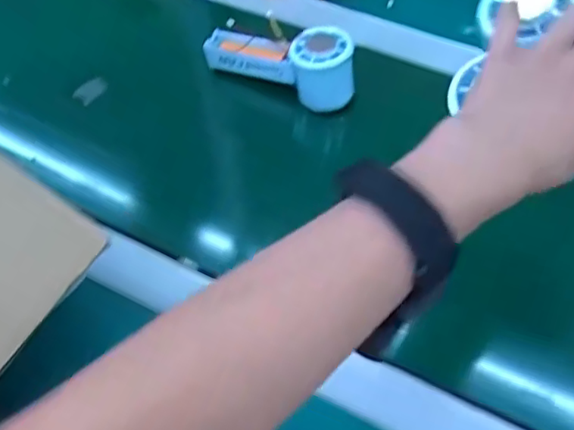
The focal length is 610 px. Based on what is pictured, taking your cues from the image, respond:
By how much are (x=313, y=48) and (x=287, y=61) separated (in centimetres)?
3.2

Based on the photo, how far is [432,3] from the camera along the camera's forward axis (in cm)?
67.0

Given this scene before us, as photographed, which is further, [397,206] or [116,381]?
[397,206]

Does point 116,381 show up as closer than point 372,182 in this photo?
Yes

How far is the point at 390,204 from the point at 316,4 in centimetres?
48.5

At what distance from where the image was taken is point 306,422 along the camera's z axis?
469 millimetres

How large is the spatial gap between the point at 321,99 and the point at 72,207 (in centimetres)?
29.1

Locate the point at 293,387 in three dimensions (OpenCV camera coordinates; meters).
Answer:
(0.003, 0.071, 0.251)

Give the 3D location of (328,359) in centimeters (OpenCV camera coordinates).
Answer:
(1.7, 6.1, 25.7)

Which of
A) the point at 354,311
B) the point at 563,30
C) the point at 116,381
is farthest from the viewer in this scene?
the point at 563,30

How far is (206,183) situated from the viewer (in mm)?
953

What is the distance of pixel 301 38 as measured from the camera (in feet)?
1.85

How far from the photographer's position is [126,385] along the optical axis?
21.2cm

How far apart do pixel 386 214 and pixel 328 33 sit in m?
0.34

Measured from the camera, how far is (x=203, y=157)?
0.96 metres

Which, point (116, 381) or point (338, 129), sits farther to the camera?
point (338, 129)

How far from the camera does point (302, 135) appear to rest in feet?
2.08

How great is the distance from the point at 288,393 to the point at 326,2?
0.56 meters

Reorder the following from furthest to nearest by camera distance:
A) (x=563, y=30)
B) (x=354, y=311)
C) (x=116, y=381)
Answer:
(x=563, y=30)
(x=354, y=311)
(x=116, y=381)

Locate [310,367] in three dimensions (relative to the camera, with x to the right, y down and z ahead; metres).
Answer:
(0.010, 0.064, 0.254)

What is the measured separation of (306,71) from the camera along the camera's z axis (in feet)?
1.84

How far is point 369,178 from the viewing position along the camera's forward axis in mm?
279

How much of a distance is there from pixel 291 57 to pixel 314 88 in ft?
0.12
